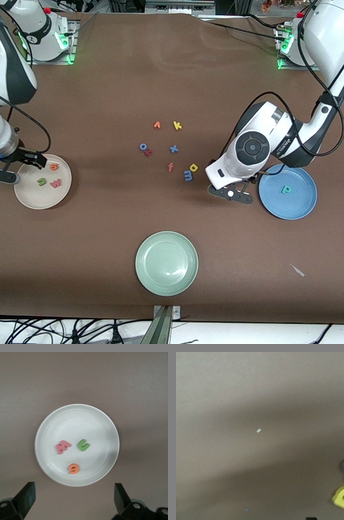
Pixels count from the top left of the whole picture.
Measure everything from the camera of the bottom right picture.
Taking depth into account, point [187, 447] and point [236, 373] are 9.4 centimetres apart.
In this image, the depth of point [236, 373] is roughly 22.4 centimetres.
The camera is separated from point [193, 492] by 25.1 centimetres.
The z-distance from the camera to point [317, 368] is 22.7 centimetres.
